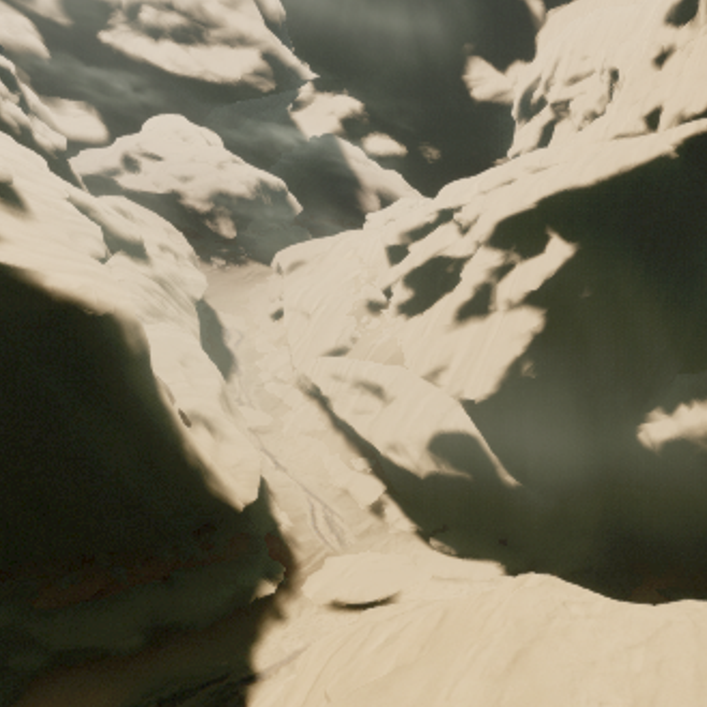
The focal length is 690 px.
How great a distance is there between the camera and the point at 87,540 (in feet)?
70.7

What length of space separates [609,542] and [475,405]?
29.8 ft

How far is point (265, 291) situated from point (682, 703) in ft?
151

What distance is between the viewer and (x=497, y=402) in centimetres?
3239

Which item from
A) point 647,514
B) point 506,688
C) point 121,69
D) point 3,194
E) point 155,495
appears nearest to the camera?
point 506,688

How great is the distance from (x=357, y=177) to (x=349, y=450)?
5194cm

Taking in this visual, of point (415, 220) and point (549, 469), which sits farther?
point (415, 220)

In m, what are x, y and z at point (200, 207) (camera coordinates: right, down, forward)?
(-11.84, -11.44, 58.23)

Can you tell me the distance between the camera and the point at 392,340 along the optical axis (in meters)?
39.0

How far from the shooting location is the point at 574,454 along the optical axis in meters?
31.0

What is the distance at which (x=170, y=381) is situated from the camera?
28.8 meters

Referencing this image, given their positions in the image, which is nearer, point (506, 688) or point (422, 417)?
point (506, 688)

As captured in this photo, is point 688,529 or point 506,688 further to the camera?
point 688,529

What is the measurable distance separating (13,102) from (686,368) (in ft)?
134

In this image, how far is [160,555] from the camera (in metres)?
24.3

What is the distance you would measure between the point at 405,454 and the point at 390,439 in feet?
3.88

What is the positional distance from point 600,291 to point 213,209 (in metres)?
37.5

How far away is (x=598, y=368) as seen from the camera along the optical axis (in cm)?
3061

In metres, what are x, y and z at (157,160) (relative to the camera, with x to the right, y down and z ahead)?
(-15.92, -15.88, 61.57)

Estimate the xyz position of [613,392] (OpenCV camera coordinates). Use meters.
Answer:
(11.92, 1.80, 30.15)

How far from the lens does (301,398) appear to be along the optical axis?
132ft

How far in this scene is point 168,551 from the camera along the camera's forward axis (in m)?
24.5

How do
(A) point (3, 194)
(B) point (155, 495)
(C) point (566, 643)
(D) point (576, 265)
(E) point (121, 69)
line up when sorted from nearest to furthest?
(C) point (566, 643) → (B) point (155, 495) → (A) point (3, 194) → (D) point (576, 265) → (E) point (121, 69)
